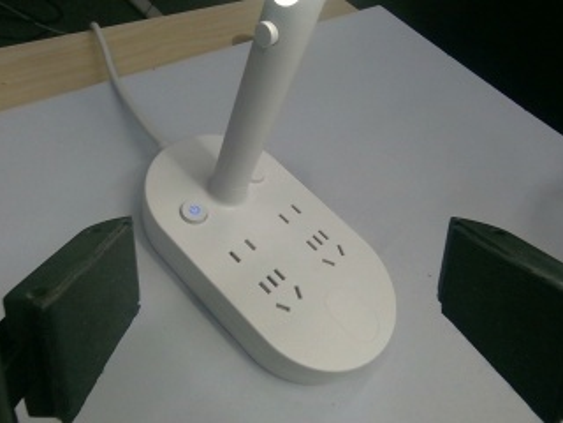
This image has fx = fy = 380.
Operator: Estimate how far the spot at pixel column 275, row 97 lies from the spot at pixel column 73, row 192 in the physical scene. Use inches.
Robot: 6.0in
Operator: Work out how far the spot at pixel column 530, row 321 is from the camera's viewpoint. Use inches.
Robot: 2.9in
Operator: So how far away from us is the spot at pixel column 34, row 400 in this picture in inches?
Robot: 2.6in
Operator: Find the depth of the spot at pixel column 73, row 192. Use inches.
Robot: 9.4in
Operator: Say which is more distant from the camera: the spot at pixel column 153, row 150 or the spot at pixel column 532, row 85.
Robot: the spot at pixel column 532, row 85
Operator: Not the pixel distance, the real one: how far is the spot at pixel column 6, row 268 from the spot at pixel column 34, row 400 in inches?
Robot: 6.8in
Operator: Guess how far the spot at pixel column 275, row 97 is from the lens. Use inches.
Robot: 6.9in
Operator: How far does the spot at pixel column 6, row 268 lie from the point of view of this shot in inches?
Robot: 7.8in
